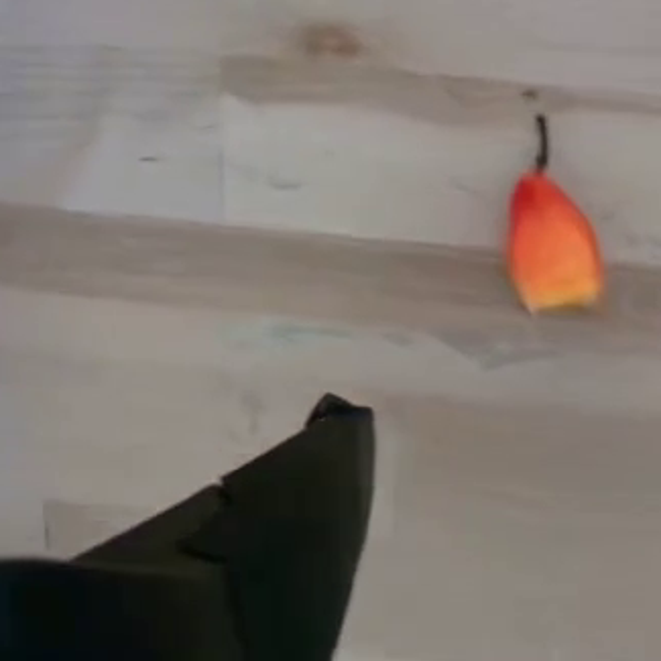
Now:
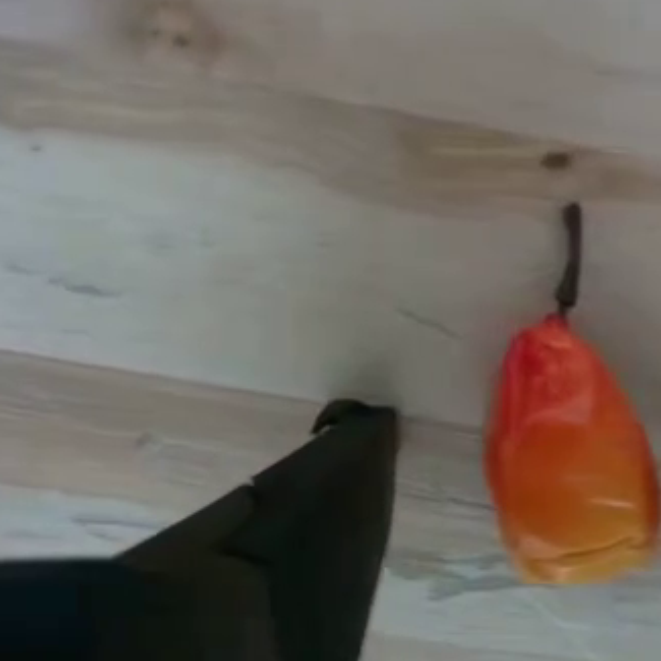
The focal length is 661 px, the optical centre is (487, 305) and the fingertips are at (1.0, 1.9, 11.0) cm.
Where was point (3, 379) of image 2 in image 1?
[237, 243]
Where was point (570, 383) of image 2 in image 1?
[546, 199]
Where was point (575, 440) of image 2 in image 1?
[551, 226]
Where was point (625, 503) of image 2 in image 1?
[580, 264]
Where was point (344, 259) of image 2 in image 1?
[423, 157]
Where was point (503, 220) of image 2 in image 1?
[507, 130]
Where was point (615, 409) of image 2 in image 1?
[570, 212]
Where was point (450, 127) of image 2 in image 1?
[474, 81]
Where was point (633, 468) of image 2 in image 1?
[583, 244]
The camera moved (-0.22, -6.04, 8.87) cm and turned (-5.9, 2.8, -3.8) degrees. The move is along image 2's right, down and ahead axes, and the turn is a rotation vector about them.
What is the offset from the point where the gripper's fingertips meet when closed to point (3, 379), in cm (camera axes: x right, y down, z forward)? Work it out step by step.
In image 1: (237, 243)
Lens distortion: small
Corrected for the turn = (237, 243) rotated by (5.9, -2.8, 3.8) degrees = (202, 153)
Disparity in y = 153 − 379 = -226 px
Pixels from centre = 153 − 305 = -152 px
Depth = (focal length × move down − pixels from centre × move ahead) / disparity = (661 × (-6.04) − (-152) × 8.87) / (-226) = (-3992.44 − (-1348.24)) / (-226) = -2644.2 / (-226) = 11.7 cm
Right of the camera = (x − centre x) × depth / focal length = (3 − 487) × 11.7 / 661 = -8.6 cm
Down from the camera = (y − centre y) × depth / focal length = (379 − 305) × 11.7 / 661 = 1.3 cm
From the fingertips = (right, down, depth) − fingertips = (-8.6, 1.3, 11.7) − (1.0, 1.9, 11.0) = (-9.6, -0.6, 0.7) cm
Is that point where the fingertips would close? no
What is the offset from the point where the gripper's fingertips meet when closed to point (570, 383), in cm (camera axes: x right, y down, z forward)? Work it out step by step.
In image 1: (546, 199)
Lens distortion: small
Corrected for the turn = (546, 199) rotated by (5.9, -2.8, 3.8) degrees = (524, 131)
Disparity in y = 131 − 383 = -252 px
Pixels from centre = 131 − 305 = -174 px
Depth = (focal length × move down − pixels from centre × move ahead) / disparity = (661 × (-6.04) − (-174) × 8.87) / (-252) = (-3992.44 − (-1543.38)) / (-252) = -2449.06 / (-252) = 9.7 cm
Right of the camera = (x − centre x) × depth / focal length = (570 − 487) × 9.7 / 661 = 1.2 cm
Down from the camera = (y − centre y) × depth / focal length = (383 − 305) × 9.7 / 661 = 1.1 cm
From the fingertips = (right, down, depth) − fingertips = (1.2, 1.1, 9.7) − (1.0, 1.9, 11.0) = (0.2, -0.8, -1.3) cm
Is that point where the fingertips would close? maybe
